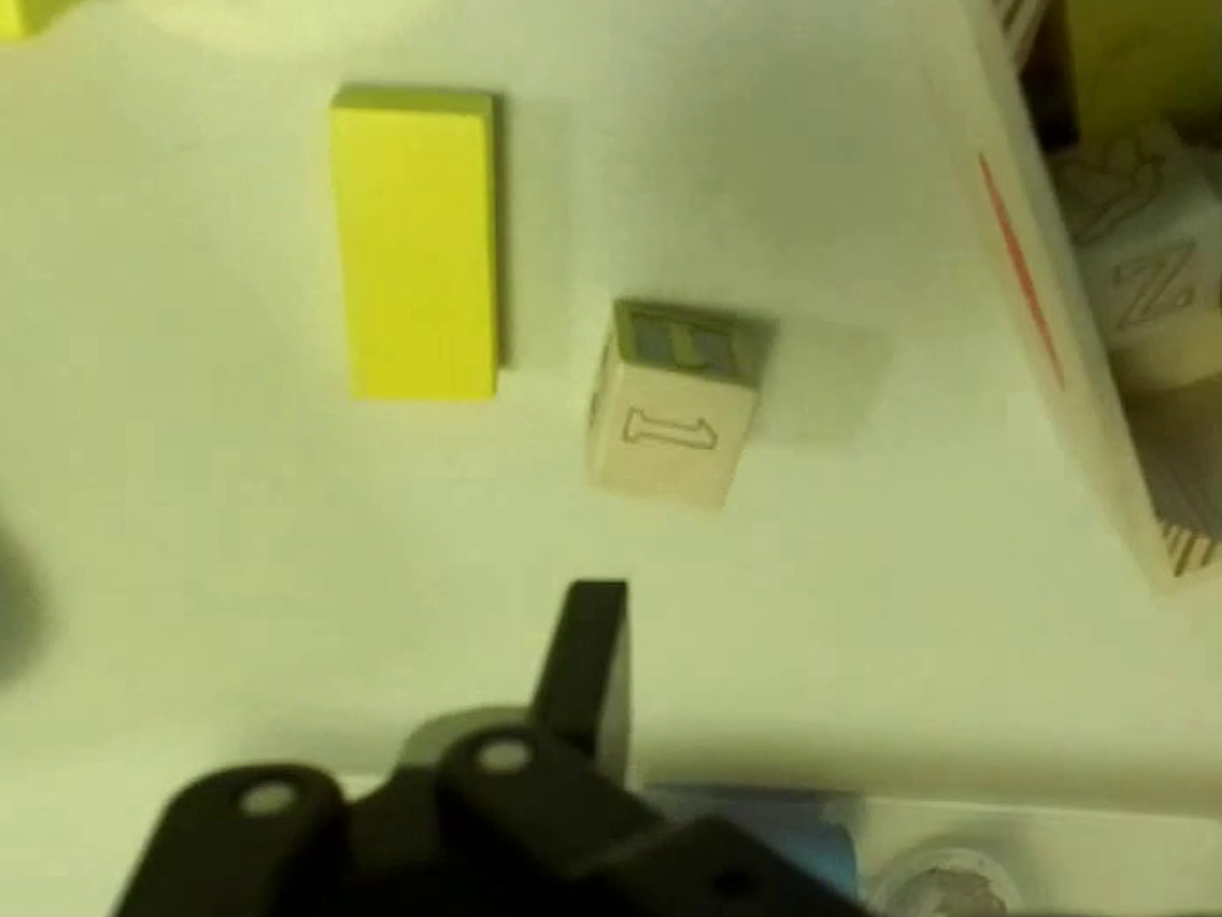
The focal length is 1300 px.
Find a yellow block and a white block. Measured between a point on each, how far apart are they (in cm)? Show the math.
Yellow block: pixel (411, 139), depth ≈ 24.1 cm
White block: pixel (1144, 214), depth ≈ 23.5 cm
Gap across the image ≈ 13.4 cm
Depth gap = 24.1 − 23.5 = 0.6 cm
Straight-line distance = √(gap across the image² + depth gap²) = √(13.4² + 0.6²) = 13.4 cm
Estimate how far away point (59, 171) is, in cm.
25.0
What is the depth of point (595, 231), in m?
0.268
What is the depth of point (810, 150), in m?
0.263
